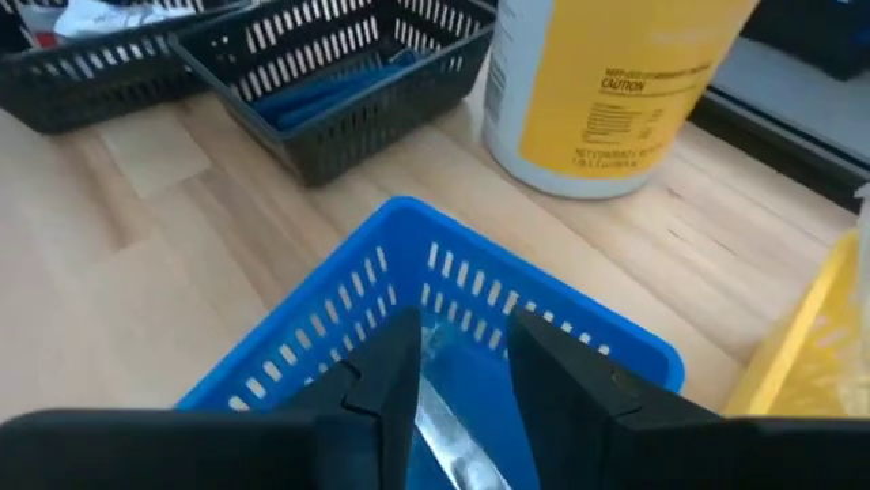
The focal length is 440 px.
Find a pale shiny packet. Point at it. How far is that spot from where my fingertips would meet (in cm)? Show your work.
Where the fingertips would meet: at (474, 322), depth ~ 10.9 cm
Pale shiny packet: at (449, 436), depth ~ 15.8 cm
Ahead = object depth - fingertip depth = 15.8 - 10.9 = 4.9 cm
Right of the fingertips ~ -0.4 cm
Down from the fingertips ~ 4.9 cm
Total distance = sqrt(ahead**2 + right**2 + down**2) = sqrt(4.9**2 + (-0.4)**2 + 4.9**2) = 6.9 cm
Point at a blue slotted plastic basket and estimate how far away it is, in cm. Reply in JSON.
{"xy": [407, 222], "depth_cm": 16.5}
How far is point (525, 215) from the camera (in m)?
0.237
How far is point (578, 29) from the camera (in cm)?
17.1
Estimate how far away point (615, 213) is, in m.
0.240
